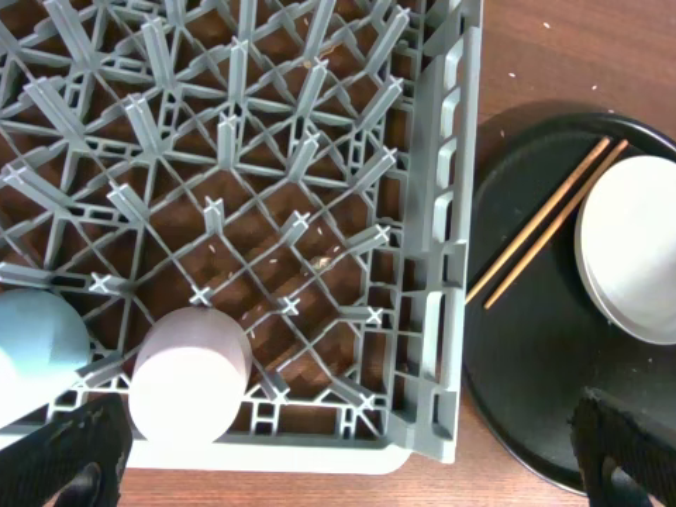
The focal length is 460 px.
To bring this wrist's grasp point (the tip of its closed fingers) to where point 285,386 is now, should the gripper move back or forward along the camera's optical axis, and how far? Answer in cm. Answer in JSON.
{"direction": "forward", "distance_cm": 24.2}

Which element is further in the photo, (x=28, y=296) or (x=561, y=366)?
(x=561, y=366)

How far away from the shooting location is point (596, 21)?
488 millimetres

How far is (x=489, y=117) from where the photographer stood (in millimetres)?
439

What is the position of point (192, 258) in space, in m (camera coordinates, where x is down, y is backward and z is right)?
(0.004, -0.348, -0.109)

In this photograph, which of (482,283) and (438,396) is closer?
(438,396)

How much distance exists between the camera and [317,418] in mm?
356

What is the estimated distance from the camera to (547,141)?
446mm

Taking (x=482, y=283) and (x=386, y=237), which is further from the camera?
(x=482, y=283)

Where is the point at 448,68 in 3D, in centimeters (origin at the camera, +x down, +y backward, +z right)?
(-14.4, -35.1, 8.6)

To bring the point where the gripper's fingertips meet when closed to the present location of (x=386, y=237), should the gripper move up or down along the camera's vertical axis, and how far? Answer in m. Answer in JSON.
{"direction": "up", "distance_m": 0.046}

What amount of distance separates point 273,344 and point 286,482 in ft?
0.351

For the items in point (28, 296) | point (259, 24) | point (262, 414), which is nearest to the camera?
point (28, 296)

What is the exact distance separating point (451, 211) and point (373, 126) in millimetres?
101

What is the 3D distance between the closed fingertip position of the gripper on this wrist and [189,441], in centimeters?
18.3

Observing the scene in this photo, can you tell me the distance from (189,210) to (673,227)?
19.05 inches

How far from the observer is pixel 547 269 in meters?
0.430

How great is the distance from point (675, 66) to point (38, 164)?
645 mm

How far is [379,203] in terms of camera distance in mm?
393

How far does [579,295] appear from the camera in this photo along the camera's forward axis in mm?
434

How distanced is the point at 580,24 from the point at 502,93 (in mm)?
140

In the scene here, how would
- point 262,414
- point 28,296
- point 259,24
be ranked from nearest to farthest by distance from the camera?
point 28,296
point 262,414
point 259,24

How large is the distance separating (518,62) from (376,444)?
38.9 cm

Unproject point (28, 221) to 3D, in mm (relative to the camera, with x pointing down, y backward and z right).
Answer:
(-22, -318, -211)

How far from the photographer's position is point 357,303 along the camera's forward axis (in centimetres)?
36.9

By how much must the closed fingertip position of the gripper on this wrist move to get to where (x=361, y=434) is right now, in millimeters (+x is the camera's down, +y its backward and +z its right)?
(109, -264, 16)

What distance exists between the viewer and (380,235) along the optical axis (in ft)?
1.150
